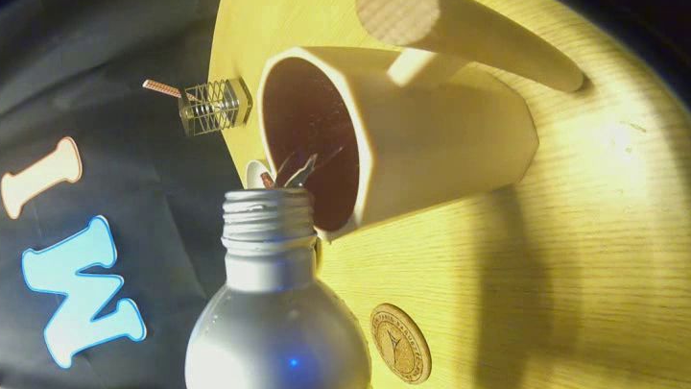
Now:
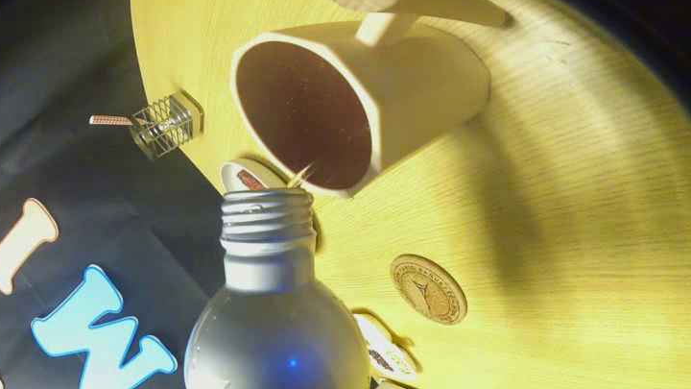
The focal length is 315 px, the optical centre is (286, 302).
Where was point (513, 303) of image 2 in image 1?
[474, 385]
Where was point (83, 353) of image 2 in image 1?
[61, 296]
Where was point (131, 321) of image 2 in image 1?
[118, 280]
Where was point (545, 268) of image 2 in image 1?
[516, 362]
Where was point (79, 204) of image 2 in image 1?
[109, 155]
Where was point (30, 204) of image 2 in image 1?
[65, 142]
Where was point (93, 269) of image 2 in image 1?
[99, 220]
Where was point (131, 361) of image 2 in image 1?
[103, 318]
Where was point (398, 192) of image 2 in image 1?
[402, 242]
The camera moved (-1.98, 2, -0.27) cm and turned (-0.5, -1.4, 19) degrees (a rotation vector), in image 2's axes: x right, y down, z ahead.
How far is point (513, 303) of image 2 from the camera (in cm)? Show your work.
In image 1: (474, 385)
Lens distortion: too large to triangulate
Estimated depth: about 22.9 cm
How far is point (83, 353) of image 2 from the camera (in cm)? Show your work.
In image 1: (61, 296)
Lens distortion: too large to triangulate
Estimated depth: about 65.2 cm
